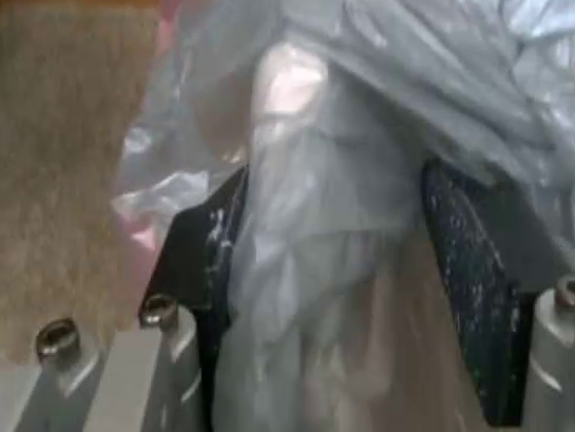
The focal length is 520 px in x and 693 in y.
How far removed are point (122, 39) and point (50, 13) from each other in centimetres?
6.9

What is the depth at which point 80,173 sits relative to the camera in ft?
1.322

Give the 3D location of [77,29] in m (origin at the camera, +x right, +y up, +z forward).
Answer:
(-0.184, 0.123, 0.444)

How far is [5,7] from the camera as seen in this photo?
1.466 feet

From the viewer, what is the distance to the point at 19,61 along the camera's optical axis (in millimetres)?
431

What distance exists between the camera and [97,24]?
446mm

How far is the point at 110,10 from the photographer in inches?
17.84

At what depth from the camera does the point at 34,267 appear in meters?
0.381

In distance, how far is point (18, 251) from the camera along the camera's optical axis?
1.259 feet

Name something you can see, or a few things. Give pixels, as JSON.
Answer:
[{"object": "bag", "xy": [386, 92]}]

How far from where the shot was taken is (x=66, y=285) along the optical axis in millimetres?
381

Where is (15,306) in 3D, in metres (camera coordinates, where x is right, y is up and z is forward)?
(-0.193, -0.048, 0.373)
